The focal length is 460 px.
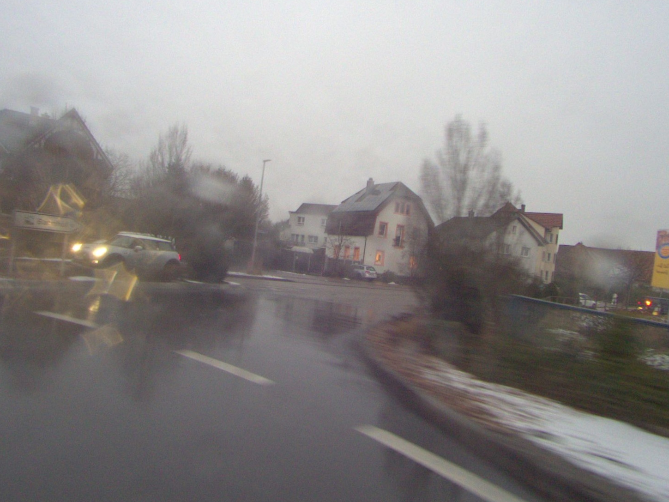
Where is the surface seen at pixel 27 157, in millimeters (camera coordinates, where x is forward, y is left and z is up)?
(20524, 14037, 4130)

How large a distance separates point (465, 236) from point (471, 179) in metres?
1.92

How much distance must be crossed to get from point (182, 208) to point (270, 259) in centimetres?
2141

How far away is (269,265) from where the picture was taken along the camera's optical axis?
143 ft

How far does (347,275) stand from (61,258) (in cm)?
2700

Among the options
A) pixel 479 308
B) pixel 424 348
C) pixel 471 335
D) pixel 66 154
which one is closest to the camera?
pixel 424 348

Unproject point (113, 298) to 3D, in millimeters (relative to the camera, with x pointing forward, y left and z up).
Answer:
(12379, 6071, -1258)

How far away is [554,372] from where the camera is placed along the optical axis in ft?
19.6

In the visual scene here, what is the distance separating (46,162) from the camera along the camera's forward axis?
20.6 meters

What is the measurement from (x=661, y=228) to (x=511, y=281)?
82.2 feet

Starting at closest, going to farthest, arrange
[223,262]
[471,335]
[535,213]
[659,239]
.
[471,335], [223,262], [659,239], [535,213]

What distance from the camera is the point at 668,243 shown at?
32871 mm

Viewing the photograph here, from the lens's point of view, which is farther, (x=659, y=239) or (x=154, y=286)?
(x=659, y=239)

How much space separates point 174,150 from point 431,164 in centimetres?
1435

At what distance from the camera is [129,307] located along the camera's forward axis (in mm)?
12834

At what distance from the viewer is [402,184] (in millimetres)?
50968

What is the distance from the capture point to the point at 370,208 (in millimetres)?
49048

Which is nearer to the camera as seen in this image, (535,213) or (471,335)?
(471,335)

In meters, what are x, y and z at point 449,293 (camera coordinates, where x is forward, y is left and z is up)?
(10.59, -2.67, -0.93)

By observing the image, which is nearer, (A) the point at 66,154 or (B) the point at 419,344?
(B) the point at 419,344

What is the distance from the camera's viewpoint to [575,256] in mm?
80114

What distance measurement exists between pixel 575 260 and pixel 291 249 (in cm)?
5466

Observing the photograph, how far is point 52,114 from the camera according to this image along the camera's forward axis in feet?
68.1
